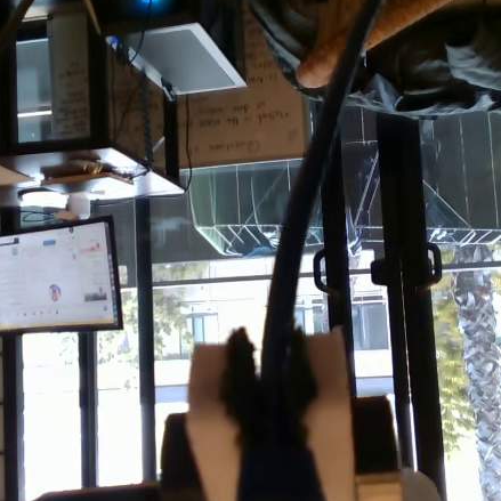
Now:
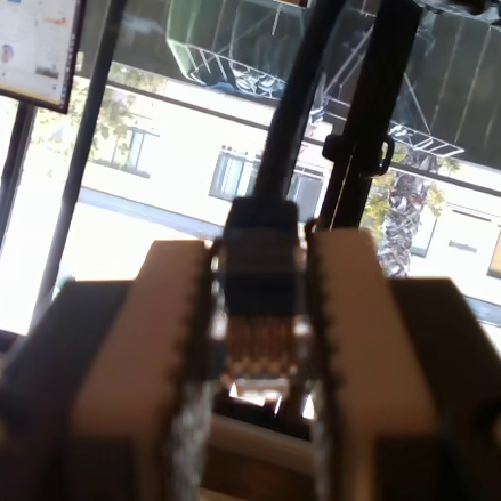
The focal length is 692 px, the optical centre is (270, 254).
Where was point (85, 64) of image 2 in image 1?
[129, 275]
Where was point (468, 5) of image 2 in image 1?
[459, 101]
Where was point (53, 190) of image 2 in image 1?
[130, 398]
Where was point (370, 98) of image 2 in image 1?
[399, 214]
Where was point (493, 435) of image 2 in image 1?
on the gripper
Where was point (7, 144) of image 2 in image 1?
[77, 373]
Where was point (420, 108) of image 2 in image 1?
[451, 207]
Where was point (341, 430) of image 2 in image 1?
on the gripper
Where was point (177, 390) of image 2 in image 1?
on the gripper
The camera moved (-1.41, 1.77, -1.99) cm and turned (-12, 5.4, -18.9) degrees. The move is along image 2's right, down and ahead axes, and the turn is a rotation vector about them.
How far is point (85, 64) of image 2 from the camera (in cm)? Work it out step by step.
In image 1: (129, 275)
Lens distortion: small
With the camera's turn undone = (129, 275) rotated by (12, -5.4, 18.9) degrees = (82, 69)
Parallax in y = 69 − 64 = 5 px, too small to triangulate
Depth by eye ≈ 264.8 cm
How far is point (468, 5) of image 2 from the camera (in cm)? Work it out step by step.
In image 1: (459, 101)
Lens distortion: small
With the camera's turn undone = (459, 101) rotated by (12, -5.4, 18.9) degrees = (465, 12)
Parallax in y = 12 − 5 = 7 px, too small to triangulate
Depth by eye ≈ 205.1 cm
